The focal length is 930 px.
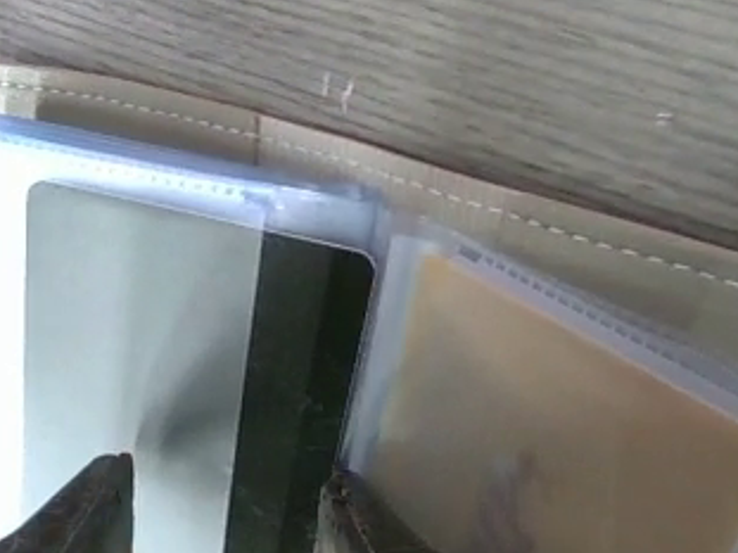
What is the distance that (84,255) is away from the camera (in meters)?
0.141

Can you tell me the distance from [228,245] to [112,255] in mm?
19

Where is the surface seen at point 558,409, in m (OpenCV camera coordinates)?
(0.025, 0.018, 0.128)

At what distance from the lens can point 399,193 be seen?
0.136 metres

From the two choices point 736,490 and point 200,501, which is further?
point 200,501

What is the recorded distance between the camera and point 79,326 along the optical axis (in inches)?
5.72

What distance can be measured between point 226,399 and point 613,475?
0.058m

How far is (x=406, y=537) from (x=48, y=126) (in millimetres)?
86

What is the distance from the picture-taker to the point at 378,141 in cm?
13.6

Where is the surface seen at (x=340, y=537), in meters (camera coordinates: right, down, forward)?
(-0.003, 0.032, 0.113)

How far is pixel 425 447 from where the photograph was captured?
0.454 ft

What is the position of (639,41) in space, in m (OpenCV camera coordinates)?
(0.031, -0.027, 0.117)

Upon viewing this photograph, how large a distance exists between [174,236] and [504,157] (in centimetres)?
4.8

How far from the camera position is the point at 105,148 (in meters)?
0.140

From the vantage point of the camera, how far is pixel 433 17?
0.420 feet

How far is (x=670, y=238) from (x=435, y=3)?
42 mm

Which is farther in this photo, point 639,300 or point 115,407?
point 115,407

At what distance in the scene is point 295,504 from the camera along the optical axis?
0.150 metres

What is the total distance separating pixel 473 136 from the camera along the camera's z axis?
0.129m

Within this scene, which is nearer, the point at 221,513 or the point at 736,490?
the point at 736,490
